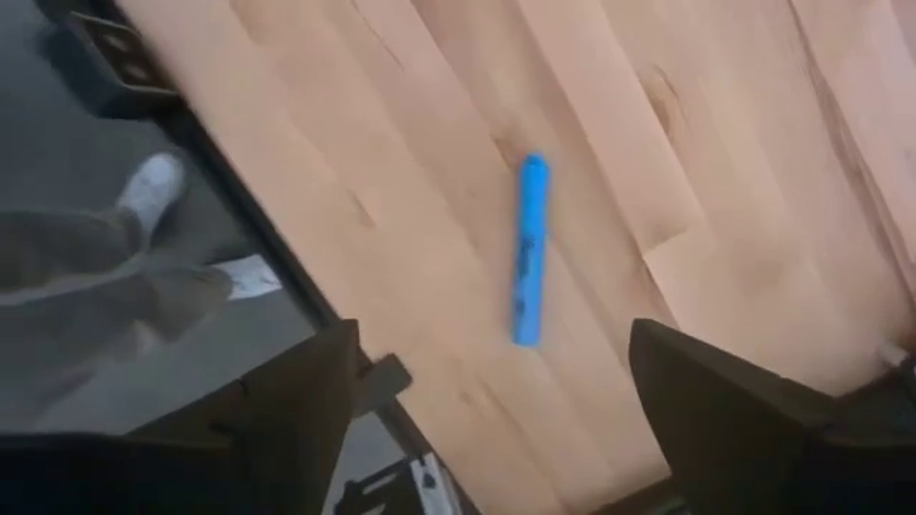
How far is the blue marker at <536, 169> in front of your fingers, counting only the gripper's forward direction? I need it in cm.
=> About 18.9cm.
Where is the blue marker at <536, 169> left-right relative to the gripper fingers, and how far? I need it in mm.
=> Right: 39mm.
